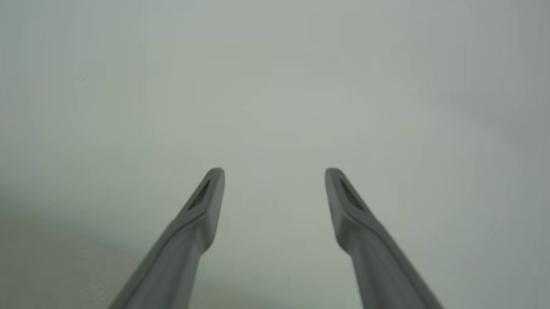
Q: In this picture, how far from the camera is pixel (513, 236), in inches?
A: Its depth is about 21.5 inches.
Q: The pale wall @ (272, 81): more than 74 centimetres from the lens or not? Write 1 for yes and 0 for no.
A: 0
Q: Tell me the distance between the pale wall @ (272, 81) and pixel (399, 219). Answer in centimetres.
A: About 40.4 centimetres apart.
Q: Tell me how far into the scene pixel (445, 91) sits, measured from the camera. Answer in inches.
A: I'd estimate 20.1 inches.
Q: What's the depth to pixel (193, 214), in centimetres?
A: 8.1 centimetres.
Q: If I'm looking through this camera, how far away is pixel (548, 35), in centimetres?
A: 48.9 centimetres, roughly.
